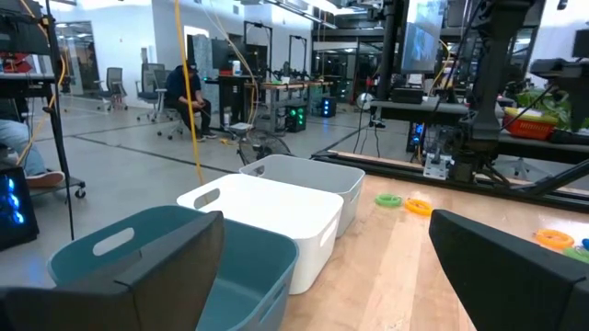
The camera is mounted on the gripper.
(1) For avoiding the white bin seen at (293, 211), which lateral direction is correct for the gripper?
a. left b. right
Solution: b
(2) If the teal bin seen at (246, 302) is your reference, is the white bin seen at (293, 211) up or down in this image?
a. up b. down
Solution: a
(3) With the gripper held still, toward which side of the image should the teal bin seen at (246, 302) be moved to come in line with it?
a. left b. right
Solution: b
